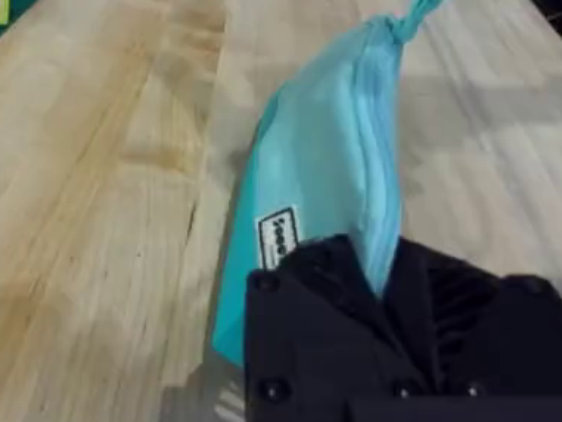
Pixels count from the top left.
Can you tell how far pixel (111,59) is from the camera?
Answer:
It's 35.5 centimeters away.
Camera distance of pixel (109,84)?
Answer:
Its depth is about 33.6 centimeters.
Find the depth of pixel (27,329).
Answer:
The camera is 20.6 centimeters from pixel (27,329).
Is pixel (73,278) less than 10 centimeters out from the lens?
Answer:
No.
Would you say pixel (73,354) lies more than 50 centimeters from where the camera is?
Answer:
No.
